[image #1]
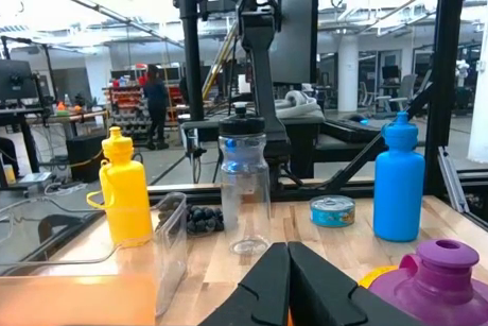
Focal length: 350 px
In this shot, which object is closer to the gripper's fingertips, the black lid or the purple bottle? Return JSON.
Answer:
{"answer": "purple bottle"}
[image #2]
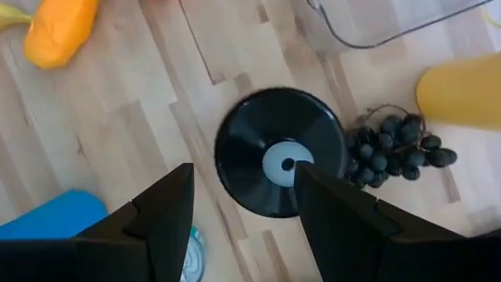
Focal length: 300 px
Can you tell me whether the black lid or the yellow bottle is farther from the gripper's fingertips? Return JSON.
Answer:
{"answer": "yellow bottle"}
